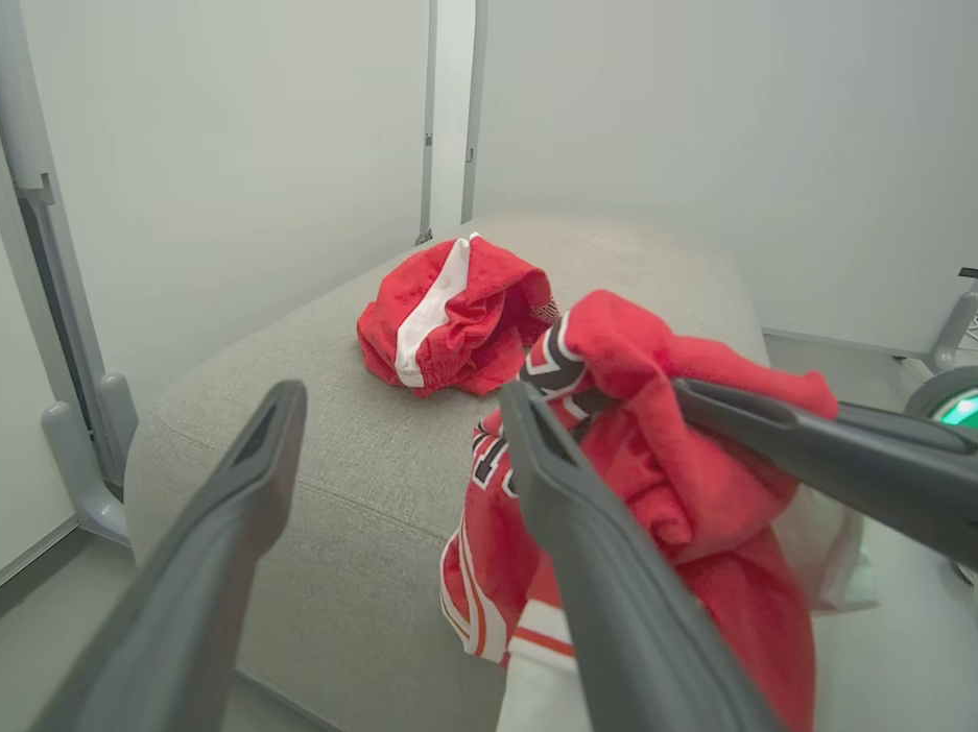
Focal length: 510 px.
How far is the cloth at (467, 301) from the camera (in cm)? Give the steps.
Physical span ≈ 12.6 cm
Opposite edges: (412, 389), (501, 248)
Span in pixels = √((501 - 412)² + (389 - 248)²) = 167 px
Distance = focal length · physical span / span in pixels = 510 · 12.6 / 167 = 38.5 cm
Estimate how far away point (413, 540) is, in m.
0.33
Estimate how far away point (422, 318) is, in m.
0.40
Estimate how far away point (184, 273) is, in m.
0.77
